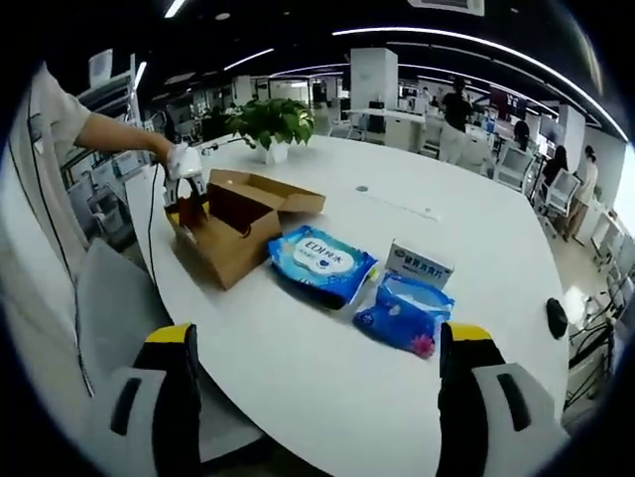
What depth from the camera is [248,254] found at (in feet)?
1.18

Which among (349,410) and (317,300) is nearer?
(349,410)

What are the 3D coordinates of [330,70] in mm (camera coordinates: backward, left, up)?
(-4701, -361, 4789)

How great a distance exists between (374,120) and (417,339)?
5.06 metres

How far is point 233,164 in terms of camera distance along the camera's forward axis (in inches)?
36.11

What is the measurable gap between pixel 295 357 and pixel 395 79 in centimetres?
633.1

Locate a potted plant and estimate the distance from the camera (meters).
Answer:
(272, 126), 0.729 meters

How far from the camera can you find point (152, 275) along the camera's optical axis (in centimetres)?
36.7

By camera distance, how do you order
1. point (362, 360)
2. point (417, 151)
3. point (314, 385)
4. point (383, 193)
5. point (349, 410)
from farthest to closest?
point (417, 151), point (383, 193), point (362, 360), point (314, 385), point (349, 410)

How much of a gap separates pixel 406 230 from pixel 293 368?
1.242ft

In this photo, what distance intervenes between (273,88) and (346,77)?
226.0 centimetres

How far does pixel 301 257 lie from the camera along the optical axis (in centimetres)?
35.0

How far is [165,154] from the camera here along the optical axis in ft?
1.11

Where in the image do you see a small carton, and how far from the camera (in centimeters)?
[420,268], 31.7 centimeters

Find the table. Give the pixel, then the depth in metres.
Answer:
(327,397), 0.205 metres

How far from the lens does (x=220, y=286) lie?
1.157ft

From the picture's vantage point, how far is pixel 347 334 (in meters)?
0.28

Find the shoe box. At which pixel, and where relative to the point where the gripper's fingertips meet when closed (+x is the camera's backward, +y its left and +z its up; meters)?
(230, 225), offset (-0.375, 0.236, 0.080)

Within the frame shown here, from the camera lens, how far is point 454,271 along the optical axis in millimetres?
351

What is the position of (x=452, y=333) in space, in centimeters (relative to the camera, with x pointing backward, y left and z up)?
(-8.1, -6.8, -5.0)

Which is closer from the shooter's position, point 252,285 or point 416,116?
point 252,285
